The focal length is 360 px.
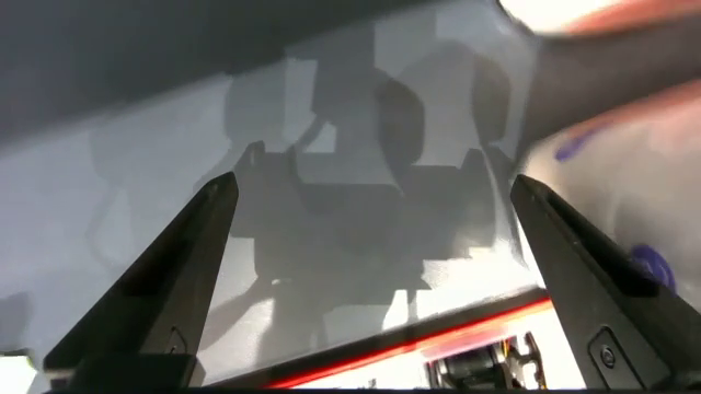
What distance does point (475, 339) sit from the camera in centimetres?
17.0

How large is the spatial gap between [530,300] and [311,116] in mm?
134

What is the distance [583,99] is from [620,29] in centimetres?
3.2

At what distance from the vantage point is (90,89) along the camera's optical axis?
174 millimetres

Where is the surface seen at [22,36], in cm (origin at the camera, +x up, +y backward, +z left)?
(7.9, -17.5, 15.8)

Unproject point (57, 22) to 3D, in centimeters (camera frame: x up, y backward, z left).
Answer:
(8.6, -17.4, 14.1)

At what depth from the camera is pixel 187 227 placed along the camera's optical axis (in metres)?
0.100

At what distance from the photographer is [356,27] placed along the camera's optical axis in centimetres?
16.7

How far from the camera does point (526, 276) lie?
0.553ft

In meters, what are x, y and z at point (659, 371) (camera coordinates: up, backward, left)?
(-0.031, -0.066, -0.056)

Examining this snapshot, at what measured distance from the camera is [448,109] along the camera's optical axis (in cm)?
16.5

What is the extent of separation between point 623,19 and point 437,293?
14.2cm

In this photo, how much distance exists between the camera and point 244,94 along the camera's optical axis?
17.1cm

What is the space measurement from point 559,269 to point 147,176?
0.174m

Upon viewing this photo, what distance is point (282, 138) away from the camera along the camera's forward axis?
0.560ft

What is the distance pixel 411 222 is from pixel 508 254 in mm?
47

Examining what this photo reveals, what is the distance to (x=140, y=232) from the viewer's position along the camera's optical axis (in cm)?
17.4

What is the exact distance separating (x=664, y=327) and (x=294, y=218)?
0.134 meters
